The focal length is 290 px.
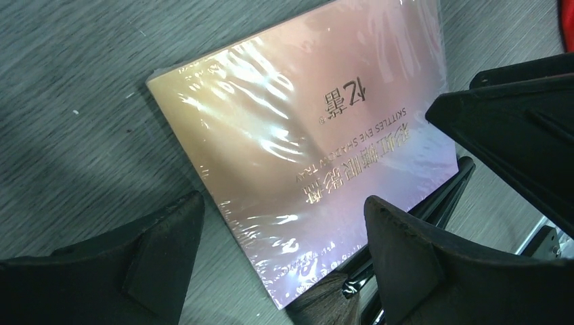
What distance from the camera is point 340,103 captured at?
0.162 m

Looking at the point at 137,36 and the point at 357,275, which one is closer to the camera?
the point at 137,36

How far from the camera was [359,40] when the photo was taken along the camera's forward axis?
0.520 feet

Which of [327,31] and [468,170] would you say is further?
[468,170]

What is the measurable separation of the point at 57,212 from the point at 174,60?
8.3 cm

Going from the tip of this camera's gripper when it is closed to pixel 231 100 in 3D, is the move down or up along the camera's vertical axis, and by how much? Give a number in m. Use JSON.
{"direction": "up", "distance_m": 0.047}

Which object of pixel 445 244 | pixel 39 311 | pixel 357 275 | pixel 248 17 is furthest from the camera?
pixel 357 275

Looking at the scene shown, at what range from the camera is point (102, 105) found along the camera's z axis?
12.2cm

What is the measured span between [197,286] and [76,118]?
4.10 inches

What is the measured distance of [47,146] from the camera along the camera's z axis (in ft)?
0.384

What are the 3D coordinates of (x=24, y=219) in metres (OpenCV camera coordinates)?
(-0.108, 0.023, 0.119)

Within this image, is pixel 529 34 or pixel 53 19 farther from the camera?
pixel 529 34

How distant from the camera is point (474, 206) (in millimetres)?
274

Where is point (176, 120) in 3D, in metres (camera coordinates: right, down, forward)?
(-0.048, -0.019, 0.127)

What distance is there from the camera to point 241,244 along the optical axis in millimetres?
156

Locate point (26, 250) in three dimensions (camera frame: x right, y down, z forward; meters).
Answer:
(-0.110, 0.037, 0.122)

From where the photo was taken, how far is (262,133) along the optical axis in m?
0.146

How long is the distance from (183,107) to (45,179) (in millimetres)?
63

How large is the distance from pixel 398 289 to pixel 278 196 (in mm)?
77

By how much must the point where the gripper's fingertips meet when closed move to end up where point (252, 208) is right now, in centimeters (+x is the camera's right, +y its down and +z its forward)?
(-1.6, 0.5, 0.4)

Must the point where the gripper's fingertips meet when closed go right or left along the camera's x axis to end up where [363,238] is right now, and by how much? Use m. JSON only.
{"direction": "right", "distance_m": 0.055}

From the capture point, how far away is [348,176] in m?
0.178

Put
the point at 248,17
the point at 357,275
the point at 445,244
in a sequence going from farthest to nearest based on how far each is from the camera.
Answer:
1. the point at 357,275
2. the point at 248,17
3. the point at 445,244

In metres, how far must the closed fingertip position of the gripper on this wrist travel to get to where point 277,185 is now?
0.010

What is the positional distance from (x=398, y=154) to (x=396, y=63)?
58 millimetres

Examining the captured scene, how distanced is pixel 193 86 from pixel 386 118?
4.52 inches

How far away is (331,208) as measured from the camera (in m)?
0.178
